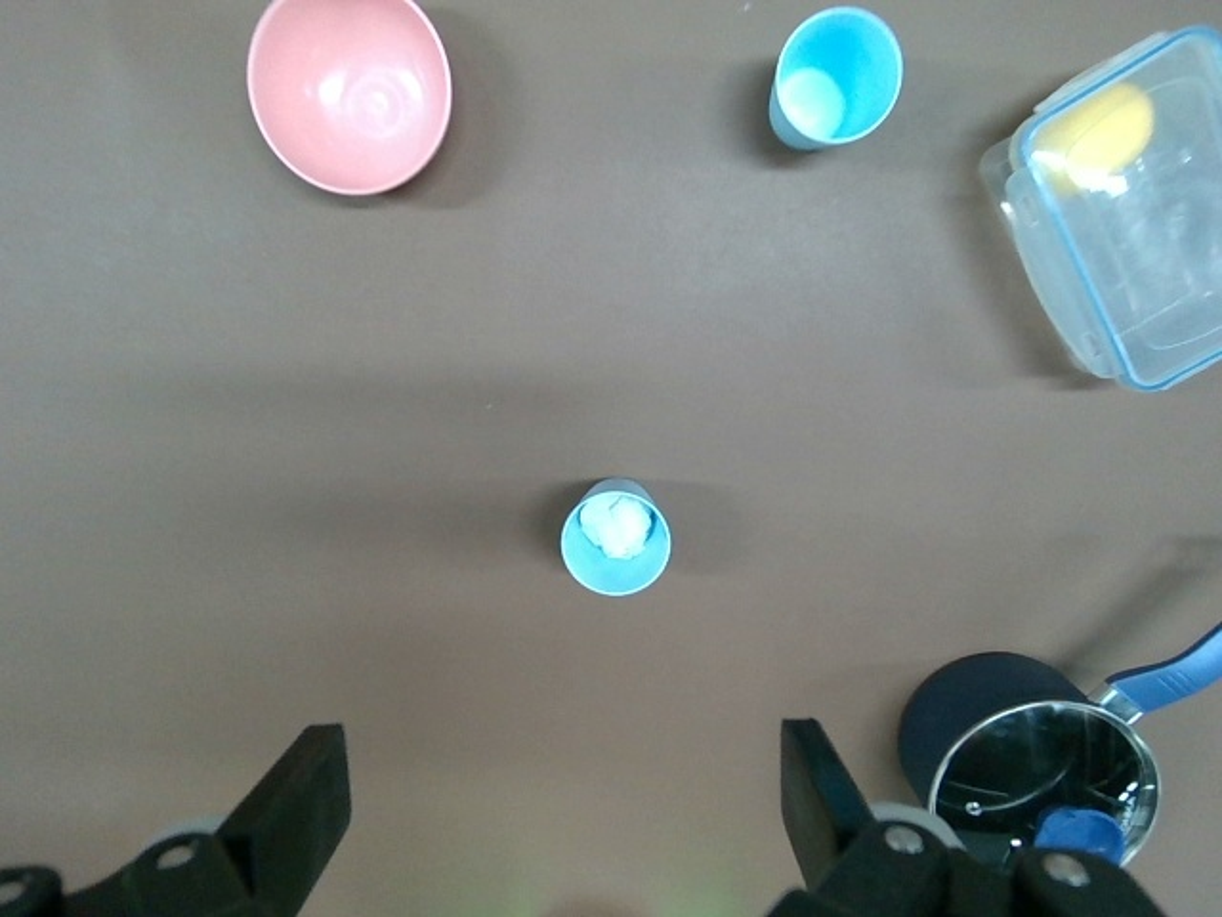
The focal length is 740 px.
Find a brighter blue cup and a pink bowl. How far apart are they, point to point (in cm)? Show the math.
Brighter blue cup: pixel (837, 81), depth ≈ 51.1 cm
Pink bowl: pixel (350, 86), depth ≈ 51.7 cm
Difference across the image ≈ 34.1 cm
Depth difference = 51.7 − 51.1 = 0.6 cm
Straight-line distance = √(difference across the image² + depth difference²) = √(34.1² + 0.6²) = 34.1 cm
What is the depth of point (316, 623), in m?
0.624
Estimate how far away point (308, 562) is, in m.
0.611
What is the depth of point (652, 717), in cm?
63.8
